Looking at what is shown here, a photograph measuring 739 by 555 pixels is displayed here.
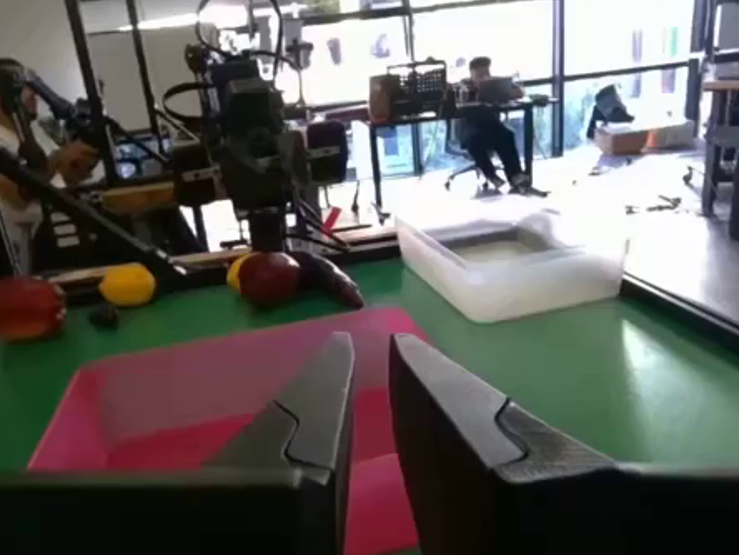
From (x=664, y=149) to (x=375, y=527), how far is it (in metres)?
4.47

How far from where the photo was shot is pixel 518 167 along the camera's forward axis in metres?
3.73

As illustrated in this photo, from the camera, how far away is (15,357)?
0.58 m

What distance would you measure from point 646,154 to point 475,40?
4.995 feet

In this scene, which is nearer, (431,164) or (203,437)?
(203,437)

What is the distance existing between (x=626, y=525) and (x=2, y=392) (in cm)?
60.5

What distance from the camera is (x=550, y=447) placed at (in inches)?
2.55

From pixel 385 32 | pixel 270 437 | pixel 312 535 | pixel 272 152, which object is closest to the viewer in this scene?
pixel 312 535

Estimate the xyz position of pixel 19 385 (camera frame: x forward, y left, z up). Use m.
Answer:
(0.514, 0.350, -0.108)

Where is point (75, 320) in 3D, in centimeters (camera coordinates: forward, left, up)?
(66.8, 37.7, -5.6)

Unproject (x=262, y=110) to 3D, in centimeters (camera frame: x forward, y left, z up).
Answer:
(54.1, 10.9, 16.9)

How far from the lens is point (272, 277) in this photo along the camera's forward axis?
652mm

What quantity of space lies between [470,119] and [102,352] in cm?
341.5

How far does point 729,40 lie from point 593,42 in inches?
31.67

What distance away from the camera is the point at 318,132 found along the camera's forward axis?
0.56 m

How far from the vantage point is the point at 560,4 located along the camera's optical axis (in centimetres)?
378.7

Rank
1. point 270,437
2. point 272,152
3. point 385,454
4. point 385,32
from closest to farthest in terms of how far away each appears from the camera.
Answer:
point 270,437 < point 385,454 < point 272,152 < point 385,32

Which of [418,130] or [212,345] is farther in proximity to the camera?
[418,130]

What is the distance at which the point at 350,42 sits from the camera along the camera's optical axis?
11.630ft

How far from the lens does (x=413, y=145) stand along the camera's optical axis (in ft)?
12.19

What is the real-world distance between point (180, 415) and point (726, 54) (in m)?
4.23

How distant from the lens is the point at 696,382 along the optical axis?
0.43 m

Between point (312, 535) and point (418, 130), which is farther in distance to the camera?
point (418, 130)
